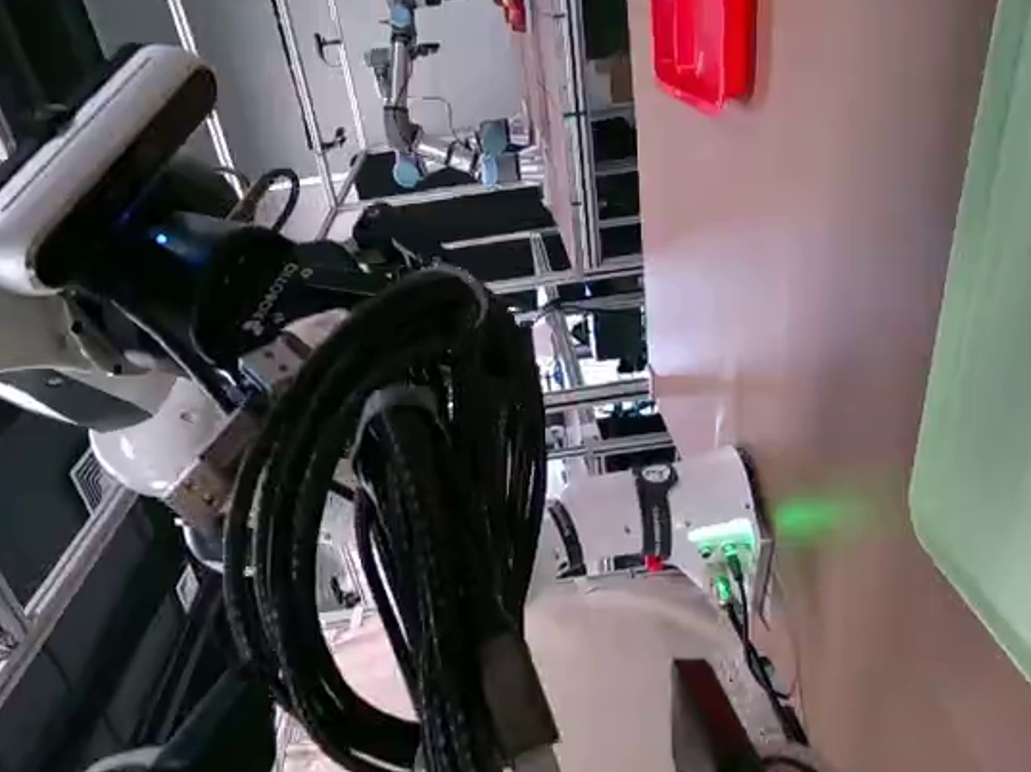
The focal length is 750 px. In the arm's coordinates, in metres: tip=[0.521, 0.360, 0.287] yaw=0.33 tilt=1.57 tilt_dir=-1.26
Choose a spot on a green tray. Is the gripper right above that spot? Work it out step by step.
Green tray: pixel (1020, 477)
Where the gripper would land: (476, 668)
Gap right in the image ≈ 0.049 m
Gap up in the image ≈ -0.265 m (measured parallel to the ground, though from here the point appears above the landing spot)
Image right, in the arm's axes = (cos(yaw), sin(yaw)) = (cos(0.33), sin(0.33)) = (0.946, 0.324)
Image up, in the arm's axes = (-sin(yaw), cos(yaw)) = (-0.324, 0.946)
Move = gap right × image right + gap up × image up = 0.049 × (0.946, 0.324) + (-0.265) × (-0.324, 0.946) = (0.132, -0.235) m
Goal = tip + move = (0.521, 0.360) + (0.132, -0.235) = (0.653, 0.125) m
Length of the move = √(0.132² + (-0.235)²) = 0.270 m
Lined up (within 0.02 m)? 0.270 ≥ 0.02, so no
